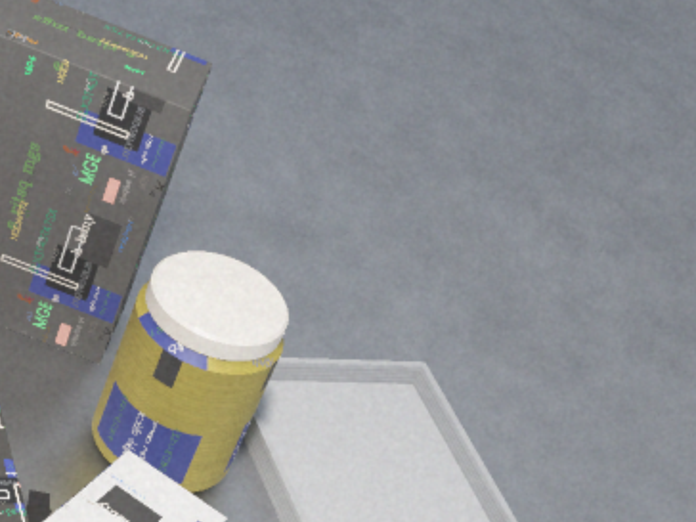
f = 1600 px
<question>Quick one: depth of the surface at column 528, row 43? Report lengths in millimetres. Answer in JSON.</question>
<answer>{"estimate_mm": 1626}</answer>
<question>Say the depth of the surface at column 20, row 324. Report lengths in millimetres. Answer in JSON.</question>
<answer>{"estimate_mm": 983}</answer>
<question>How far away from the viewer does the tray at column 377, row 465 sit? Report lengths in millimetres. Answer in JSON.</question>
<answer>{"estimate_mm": 1010}</answer>
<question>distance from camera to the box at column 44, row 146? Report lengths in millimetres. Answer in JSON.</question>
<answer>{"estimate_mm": 914}</answer>
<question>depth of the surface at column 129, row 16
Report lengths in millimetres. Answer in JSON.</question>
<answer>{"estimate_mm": 1372}</answer>
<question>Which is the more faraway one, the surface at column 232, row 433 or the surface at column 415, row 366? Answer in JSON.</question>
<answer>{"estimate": "surface at column 415, row 366"}</answer>
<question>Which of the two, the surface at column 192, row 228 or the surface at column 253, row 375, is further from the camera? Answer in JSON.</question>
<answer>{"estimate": "surface at column 192, row 228"}</answer>
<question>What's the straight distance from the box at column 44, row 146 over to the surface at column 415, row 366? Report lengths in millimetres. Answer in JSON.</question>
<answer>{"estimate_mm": 308}</answer>
